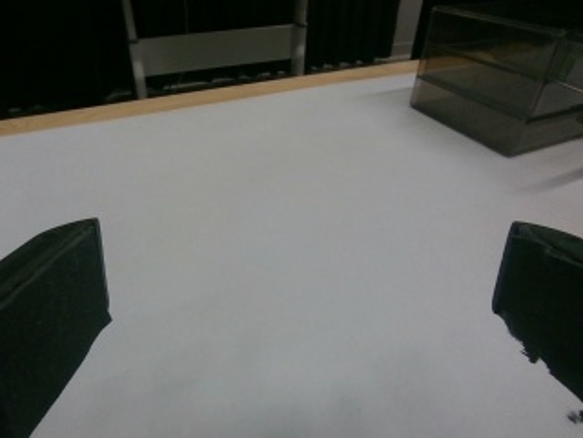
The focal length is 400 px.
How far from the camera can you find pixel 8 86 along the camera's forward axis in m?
1.603

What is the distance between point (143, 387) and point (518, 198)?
301mm

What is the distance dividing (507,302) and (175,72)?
6.913 ft

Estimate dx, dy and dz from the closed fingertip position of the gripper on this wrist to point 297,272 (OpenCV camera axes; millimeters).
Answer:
(2, 25, 130)

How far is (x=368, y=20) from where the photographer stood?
2460 mm

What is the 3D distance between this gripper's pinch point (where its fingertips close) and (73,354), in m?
0.062

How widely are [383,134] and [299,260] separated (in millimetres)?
206

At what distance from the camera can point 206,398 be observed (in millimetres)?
177

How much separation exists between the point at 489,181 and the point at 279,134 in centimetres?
19.1

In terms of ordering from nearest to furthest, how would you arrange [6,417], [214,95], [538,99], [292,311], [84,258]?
[6,417], [84,258], [292,311], [538,99], [214,95]

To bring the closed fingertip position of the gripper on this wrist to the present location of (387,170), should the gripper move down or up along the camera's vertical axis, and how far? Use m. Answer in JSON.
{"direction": "up", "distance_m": 0.049}

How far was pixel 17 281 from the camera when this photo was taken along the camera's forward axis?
2.31 inches

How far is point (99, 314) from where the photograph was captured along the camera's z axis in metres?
0.081

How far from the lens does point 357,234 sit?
27.7cm

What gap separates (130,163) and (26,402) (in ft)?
0.999

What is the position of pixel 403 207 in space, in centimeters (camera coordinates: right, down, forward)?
(8.3, -0.9, 30.4)

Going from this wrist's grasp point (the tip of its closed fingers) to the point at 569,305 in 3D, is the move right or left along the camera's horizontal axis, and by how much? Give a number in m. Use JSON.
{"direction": "right", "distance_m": 0.049}

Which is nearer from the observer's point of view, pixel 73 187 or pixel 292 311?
pixel 292 311

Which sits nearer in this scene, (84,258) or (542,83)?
(84,258)

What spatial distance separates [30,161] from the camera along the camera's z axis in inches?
12.99

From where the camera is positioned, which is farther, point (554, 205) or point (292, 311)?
point (554, 205)

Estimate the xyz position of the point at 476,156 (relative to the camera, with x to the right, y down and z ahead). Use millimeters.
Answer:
(168, -58, 374)

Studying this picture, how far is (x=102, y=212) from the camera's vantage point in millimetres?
280

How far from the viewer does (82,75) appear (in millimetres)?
1706

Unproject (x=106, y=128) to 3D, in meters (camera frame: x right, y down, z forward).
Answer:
(-0.188, -0.091, 0.387)

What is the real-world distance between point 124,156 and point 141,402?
23.6 centimetres

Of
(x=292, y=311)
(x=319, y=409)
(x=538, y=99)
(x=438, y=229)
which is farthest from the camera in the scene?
(x=538, y=99)
